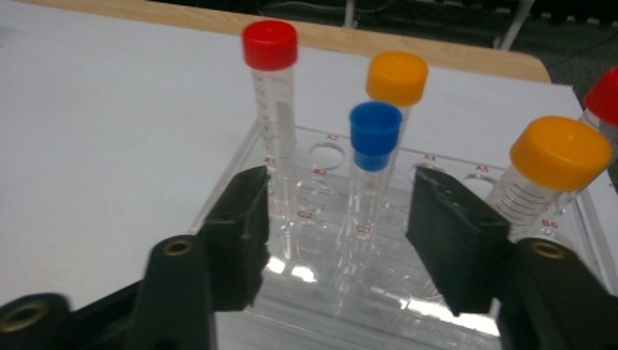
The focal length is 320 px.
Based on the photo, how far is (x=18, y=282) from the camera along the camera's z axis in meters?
0.183

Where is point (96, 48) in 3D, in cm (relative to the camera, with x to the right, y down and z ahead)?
(-23.3, -14.0, 34.7)

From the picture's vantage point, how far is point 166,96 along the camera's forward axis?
29.4 centimetres

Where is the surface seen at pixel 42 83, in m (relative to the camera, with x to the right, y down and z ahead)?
(-0.258, -0.089, 0.306)

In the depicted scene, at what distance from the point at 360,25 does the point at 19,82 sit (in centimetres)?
161.9

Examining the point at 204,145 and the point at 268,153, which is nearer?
the point at 268,153

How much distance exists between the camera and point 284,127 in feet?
0.459

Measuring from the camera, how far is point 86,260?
0.192 meters

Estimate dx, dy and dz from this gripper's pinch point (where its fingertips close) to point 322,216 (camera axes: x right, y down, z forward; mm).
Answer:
(-2, 11, 36)

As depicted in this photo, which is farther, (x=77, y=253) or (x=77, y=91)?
(x=77, y=91)

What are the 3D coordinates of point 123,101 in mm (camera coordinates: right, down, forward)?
(-170, -68, 290)

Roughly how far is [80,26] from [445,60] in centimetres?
43.8

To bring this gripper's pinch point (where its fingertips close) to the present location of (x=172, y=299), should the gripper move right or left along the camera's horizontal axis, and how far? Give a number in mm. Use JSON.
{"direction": "left", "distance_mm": 32}

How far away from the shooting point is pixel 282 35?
4.38 inches

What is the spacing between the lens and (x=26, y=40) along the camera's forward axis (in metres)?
0.358

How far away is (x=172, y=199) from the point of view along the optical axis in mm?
221

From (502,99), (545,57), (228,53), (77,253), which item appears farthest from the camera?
(545,57)

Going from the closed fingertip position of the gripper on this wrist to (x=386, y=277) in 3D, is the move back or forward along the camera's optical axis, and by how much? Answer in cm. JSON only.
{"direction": "forward", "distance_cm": 5.4}

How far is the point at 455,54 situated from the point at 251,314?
36.8cm

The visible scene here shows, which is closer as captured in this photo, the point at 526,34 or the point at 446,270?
the point at 446,270

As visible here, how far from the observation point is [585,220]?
21.0cm

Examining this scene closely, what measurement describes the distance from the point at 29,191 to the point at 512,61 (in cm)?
48.5

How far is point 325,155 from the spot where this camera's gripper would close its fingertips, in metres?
0.044

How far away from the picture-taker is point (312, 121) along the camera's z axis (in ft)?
0.896

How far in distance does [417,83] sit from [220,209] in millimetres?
76

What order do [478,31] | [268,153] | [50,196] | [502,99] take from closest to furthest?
[268,153] → [50,196] → [502,99] → [478,31]

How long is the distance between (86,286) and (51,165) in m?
0.115
